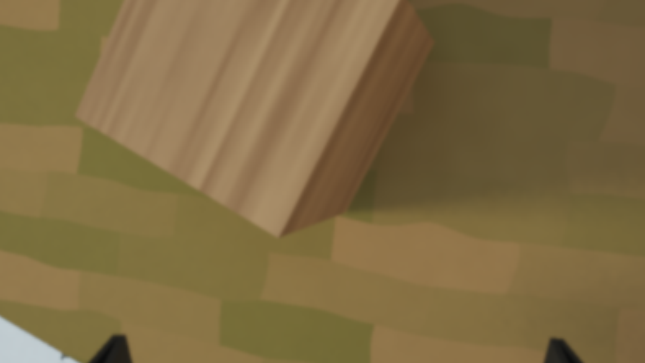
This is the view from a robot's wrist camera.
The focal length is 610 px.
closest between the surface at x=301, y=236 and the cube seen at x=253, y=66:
cube seen at x=253, y=66
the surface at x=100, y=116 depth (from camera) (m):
0.152
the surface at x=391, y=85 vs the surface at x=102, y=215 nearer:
surface at x=391, y=85
